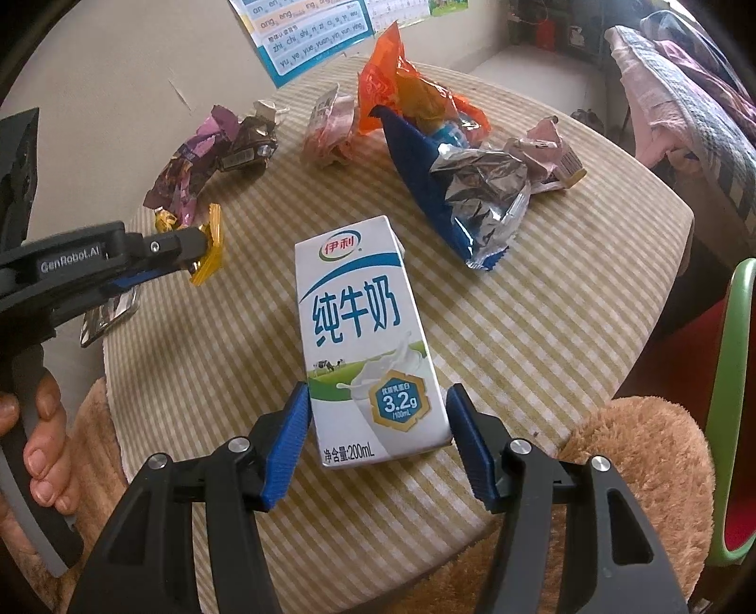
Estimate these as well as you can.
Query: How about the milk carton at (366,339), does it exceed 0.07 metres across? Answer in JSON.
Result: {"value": false}
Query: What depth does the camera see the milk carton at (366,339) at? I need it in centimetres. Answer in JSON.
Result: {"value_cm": 11.8}
